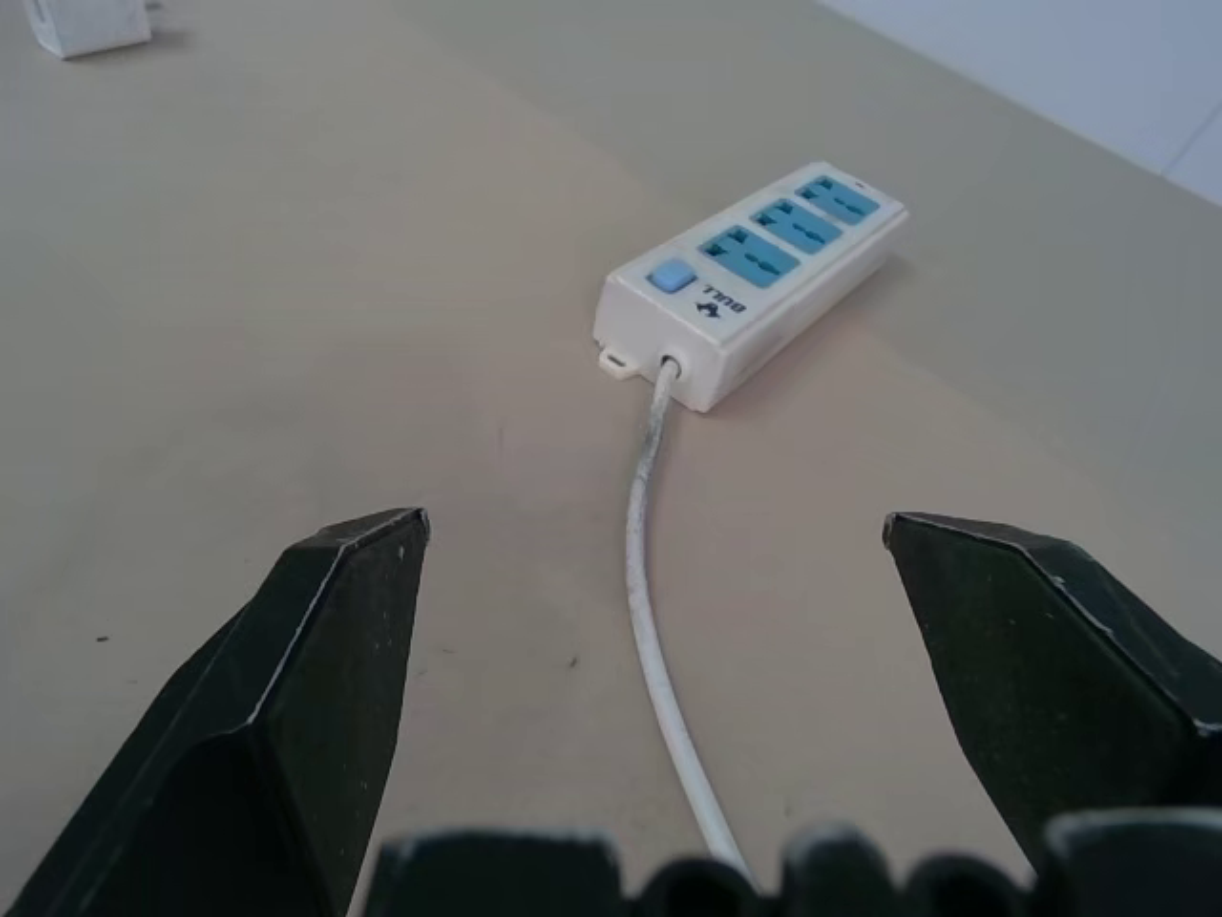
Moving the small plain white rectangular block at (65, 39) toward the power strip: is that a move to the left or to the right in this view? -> Right.
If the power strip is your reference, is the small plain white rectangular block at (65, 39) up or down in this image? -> Up.
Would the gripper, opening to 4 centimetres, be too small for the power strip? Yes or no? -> Yes.
